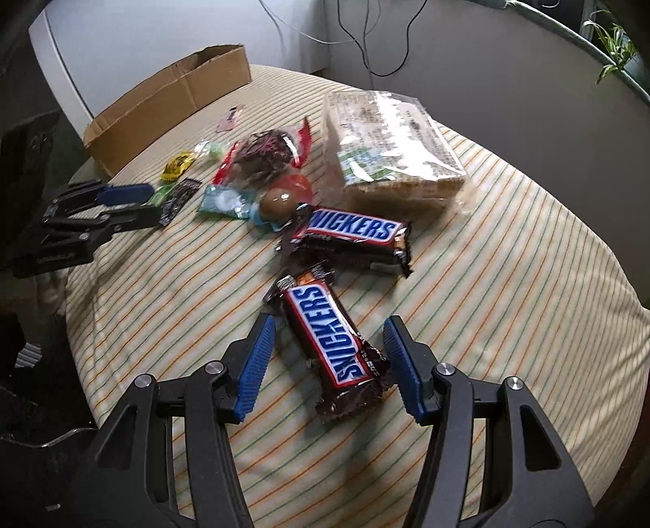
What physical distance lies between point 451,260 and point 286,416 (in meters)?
0.13

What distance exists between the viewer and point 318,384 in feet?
0.38

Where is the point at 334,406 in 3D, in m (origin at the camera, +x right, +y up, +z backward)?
(0.003, -0.063, -0.092)

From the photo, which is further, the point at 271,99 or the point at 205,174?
the point at 271,99

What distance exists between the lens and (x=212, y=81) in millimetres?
251

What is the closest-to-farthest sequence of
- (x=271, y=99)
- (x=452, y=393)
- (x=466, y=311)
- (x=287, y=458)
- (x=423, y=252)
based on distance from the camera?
(x=452, y=393) < (x=287, y=458) < (x=466, y=311) < (x=423, y=252) < (x=271, y=99)

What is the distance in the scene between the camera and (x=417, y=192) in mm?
138

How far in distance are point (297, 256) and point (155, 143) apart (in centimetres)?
27.4

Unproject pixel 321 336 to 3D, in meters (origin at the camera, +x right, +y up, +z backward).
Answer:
(-0.002, -0.035, -0.106)

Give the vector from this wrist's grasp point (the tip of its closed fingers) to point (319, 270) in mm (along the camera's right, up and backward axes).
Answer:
(-5, 29, -9)

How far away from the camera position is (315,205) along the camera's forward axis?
157 mm

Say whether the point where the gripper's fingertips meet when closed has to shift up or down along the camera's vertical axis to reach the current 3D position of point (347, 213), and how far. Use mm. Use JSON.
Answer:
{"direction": "up", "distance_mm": 62}

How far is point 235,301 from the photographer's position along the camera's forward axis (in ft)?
0.46

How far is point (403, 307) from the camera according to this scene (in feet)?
0.43

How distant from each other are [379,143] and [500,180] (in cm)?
11.6

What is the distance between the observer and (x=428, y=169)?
13.7 cm

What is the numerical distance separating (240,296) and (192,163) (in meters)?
0.16

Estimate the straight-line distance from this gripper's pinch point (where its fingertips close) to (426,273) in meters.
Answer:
0.06

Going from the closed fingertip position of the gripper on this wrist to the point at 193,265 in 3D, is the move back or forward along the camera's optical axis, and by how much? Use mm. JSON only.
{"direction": "forward", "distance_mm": 26}

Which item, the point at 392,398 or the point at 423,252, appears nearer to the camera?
the point at 392,398

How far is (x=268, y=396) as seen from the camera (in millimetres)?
112

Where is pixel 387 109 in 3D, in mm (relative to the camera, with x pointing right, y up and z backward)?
(47, 114, -165)

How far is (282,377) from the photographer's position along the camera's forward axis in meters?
0.12

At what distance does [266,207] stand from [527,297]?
184 mm

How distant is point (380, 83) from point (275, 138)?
555mm

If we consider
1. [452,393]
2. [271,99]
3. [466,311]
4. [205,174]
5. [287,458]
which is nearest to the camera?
[452,393]

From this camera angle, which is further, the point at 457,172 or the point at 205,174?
the point at 205,174
